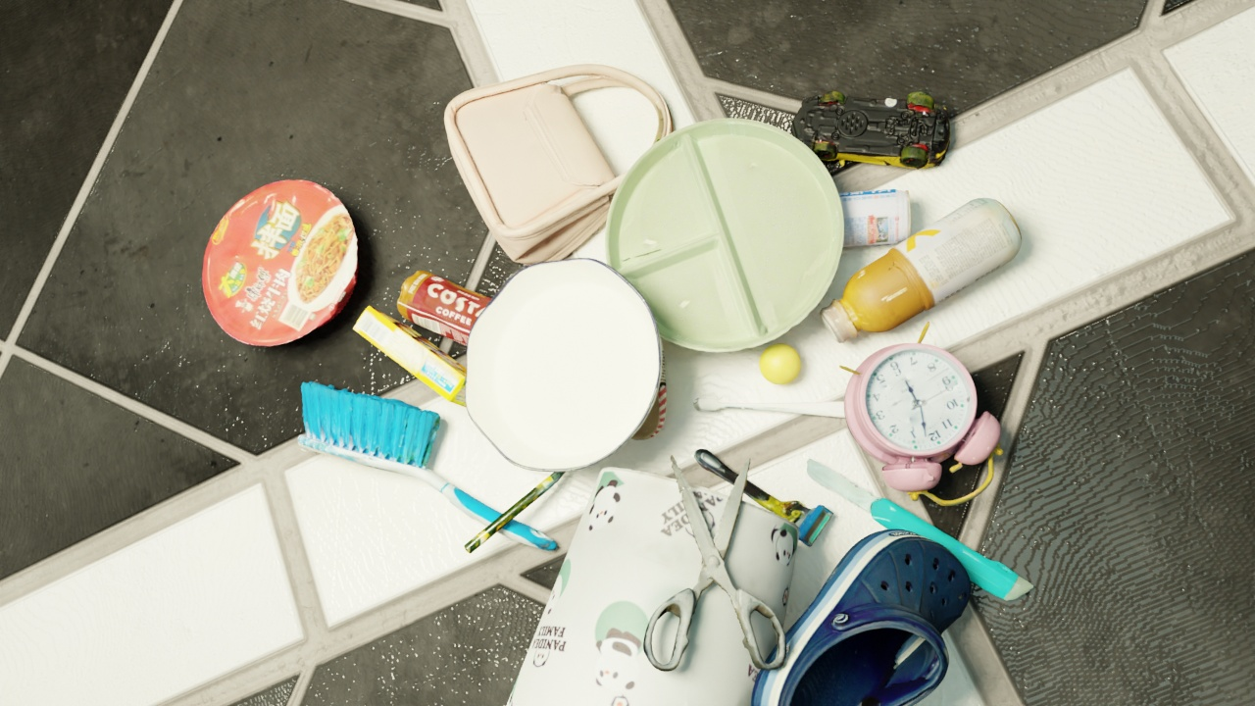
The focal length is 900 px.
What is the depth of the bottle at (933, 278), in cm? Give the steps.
Opposite edges: (828, 329), (1013, 217)
Actual size across the line of sight ≈ 20.3 cm
Size in pixels = √((1013 − 828)² + (329 − 217)²) = 216 px
Depth = focal length × actual size ÷ size in pixels = 900 × 20.3 ÷ 216 = 84.6 cm
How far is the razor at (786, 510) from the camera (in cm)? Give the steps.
Opposite edges: (701, 448), (819, 537)
Actual size across the line of sight ≈ 14.1 cm
Size in pixels = √((819 − 701)² + (537 − 448)²) = 148 px
Depth = focal length × actual size ÷ size in pixels = 900 × 14.1 ÷ 148 = 85.7 cm
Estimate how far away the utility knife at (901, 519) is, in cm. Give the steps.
Opposite edges: (807, 470), (1024, 595)
Actual size across the line of sight ≈ 23.0 cm
Size in pixels = √((1024 − 807)² + (595 − 470)²) = 250 px
Depth = focal length × actual size ÷ size in pixels = 900 × 23.0 ÷ 250 = 82.8 cm
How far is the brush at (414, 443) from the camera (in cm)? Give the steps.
Opposite edges: (303, 430), (557, 542)
Actual size across the line of sight ≈ 28.9 cm
Size in pixels = √((557 − 303)² + (542 − 430)²) = 278 px
Depth = focal length × actual size ÷ size in pixels = 900 × 28.9 ÷ 278 = 93.6 cm
